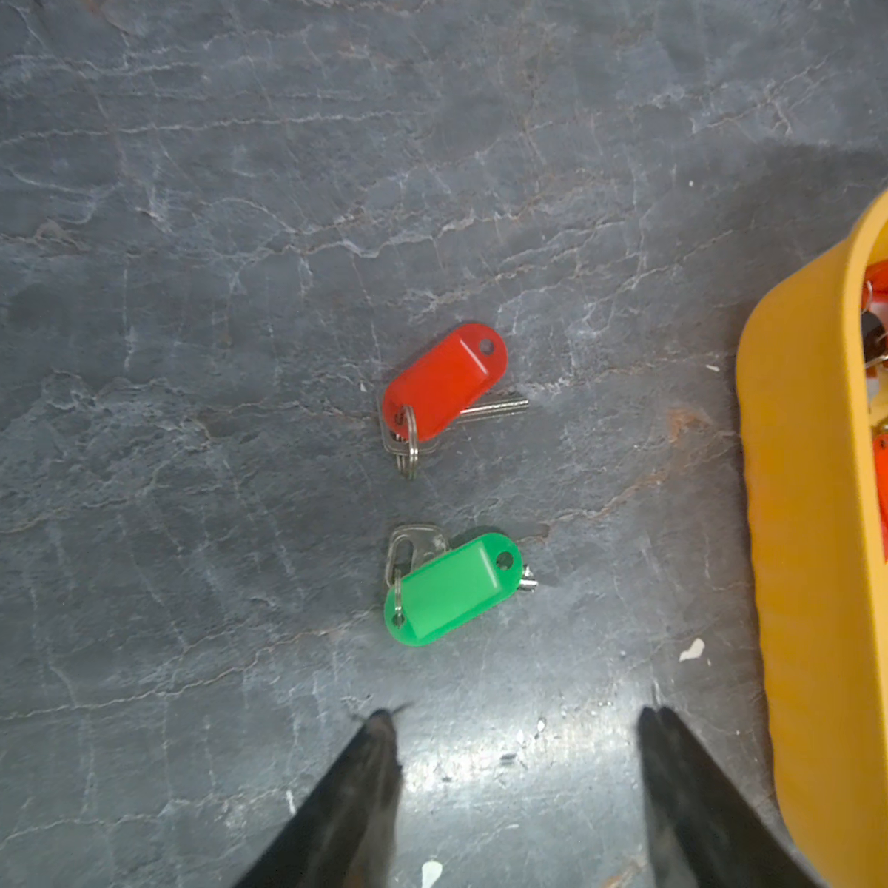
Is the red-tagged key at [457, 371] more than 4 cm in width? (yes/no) No.
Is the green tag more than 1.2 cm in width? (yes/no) Yes.
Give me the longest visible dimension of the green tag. 4.9 cm.
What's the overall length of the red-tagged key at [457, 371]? 4.9 cm.
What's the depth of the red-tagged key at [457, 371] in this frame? 17.2 cm.
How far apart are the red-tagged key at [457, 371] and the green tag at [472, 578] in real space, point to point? 6.6 cm.
